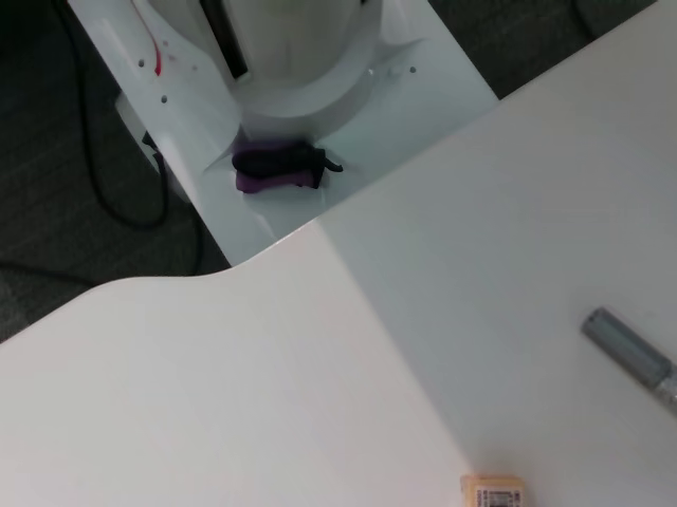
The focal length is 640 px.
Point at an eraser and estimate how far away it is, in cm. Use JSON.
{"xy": [492, 491], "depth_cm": 23.4}
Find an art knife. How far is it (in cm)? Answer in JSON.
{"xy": [634, 358], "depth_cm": 25.2}
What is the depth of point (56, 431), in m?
0.26
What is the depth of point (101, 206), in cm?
107.1
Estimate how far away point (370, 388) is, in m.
0.26
